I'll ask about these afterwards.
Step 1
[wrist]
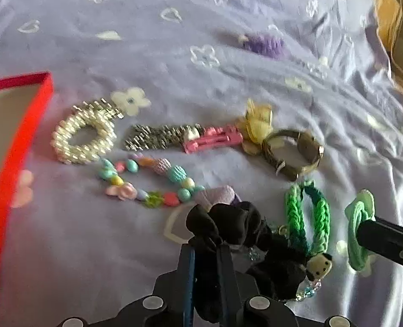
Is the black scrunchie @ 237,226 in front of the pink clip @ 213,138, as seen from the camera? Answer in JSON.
{"estimate": true}
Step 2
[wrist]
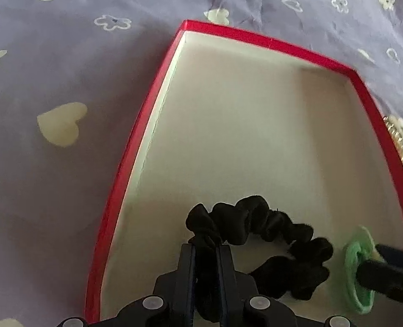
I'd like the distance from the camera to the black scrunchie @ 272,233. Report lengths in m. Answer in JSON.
{"estimate_m": 0.135}
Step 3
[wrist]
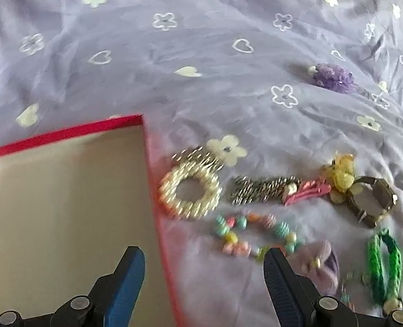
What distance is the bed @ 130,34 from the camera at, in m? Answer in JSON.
{"estimate_m": 0.409}
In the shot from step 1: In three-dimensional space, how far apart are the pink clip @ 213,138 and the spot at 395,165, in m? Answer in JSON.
{"estimate_m": 0.271}
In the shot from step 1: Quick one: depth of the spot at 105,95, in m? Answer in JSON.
{"estimate_m": 0.260}
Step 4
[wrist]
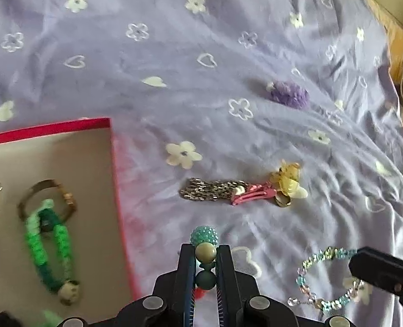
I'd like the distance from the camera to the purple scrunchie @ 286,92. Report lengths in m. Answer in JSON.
{"estimate_m": 0.450}
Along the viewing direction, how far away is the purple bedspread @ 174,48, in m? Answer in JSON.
{"estimate_m": 0.474}
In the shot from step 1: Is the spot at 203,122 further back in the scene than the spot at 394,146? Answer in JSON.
{"estimate": false}
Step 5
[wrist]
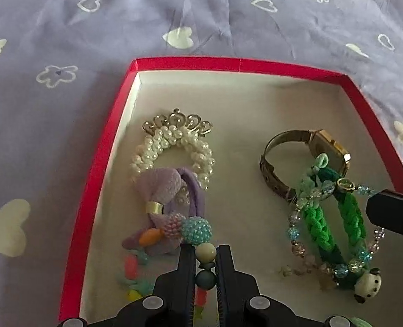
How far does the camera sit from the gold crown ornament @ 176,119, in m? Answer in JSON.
{"estimate_m": 0.200}
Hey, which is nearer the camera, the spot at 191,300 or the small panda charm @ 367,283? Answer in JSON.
{"estimate": "spot at 191,300"}
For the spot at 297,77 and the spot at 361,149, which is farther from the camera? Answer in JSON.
{"estimate": "spot at 297,77"}
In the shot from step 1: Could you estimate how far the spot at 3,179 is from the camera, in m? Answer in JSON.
{"estimate_m": 0.142}
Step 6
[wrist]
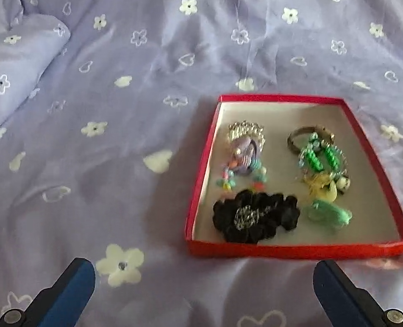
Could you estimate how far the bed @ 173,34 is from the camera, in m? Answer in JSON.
{"estimate_m": 0.555}
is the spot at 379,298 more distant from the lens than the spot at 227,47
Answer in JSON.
{"estimate": false}
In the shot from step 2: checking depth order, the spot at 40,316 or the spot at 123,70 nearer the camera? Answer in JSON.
{"estimate": "spot at 40,316"}
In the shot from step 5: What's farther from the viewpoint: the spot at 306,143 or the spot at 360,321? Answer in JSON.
{"estimate": "spot at 306,143"}
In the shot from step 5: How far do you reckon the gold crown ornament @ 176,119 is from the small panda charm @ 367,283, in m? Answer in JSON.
{"estimate_m": 0.172}
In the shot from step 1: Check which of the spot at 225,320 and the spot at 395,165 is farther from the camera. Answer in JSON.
{"estimate": "spot at 395,165"}
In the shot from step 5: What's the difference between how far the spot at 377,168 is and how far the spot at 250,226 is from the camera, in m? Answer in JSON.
{"estimate_m": 0.024}
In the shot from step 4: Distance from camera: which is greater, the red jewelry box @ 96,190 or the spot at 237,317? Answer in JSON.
{"estimate": "red jewelry box @ 96,190"}
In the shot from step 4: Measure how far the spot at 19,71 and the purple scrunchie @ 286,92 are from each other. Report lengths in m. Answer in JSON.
{"estimate_m": 0.473}
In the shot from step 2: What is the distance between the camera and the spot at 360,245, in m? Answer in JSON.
{"estimate_m": 0.134}
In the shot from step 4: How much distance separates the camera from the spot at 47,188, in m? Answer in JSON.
{"estimate_m": 0.241}
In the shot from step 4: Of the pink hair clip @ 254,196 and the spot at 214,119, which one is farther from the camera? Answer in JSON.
{"estimate": "spot at 214,119"}
